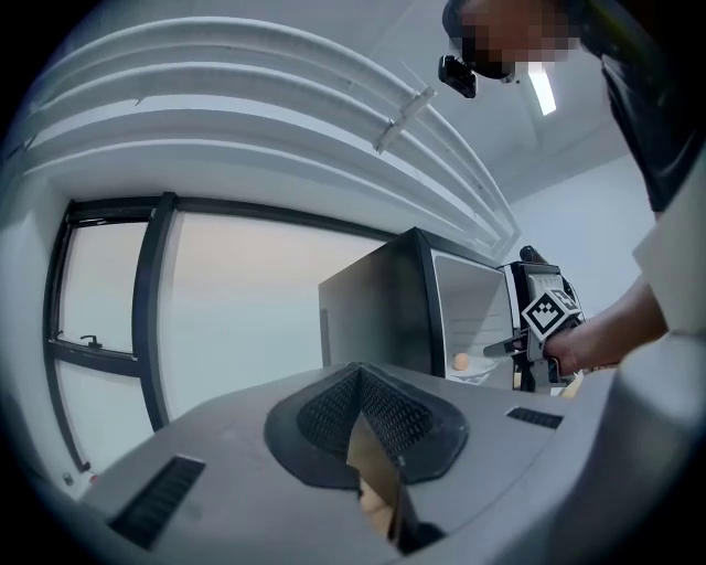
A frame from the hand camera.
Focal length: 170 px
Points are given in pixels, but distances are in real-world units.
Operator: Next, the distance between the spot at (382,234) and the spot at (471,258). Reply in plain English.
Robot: The Euclidean distance from the spot at (382,234) to the spot at (471,258) measures 1111 millimeters.
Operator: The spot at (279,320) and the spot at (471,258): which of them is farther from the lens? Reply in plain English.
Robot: For the spot at (279,320) versus the spot at (471,258), the deeper object is the spot at (279,320).
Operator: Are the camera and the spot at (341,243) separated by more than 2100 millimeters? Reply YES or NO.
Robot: NO
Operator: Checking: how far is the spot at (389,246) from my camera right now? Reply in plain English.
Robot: As far as I can tell, the spot at (389,246) is 209 millimeters from the camera.
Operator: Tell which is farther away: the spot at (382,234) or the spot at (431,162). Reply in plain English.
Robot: From the camera's viewpoint, the farther of the spot at (382,234) and the spot at (431,162) is the spot at (382,234).
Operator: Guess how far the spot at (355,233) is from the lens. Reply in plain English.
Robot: Looking through the camera, the spot at (355,233) is about 1178 millimeters away.
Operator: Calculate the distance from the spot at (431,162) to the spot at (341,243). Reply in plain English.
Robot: As the crow flies, the spot at (431,162) to the spot at (341,243) is 796 millimeters.
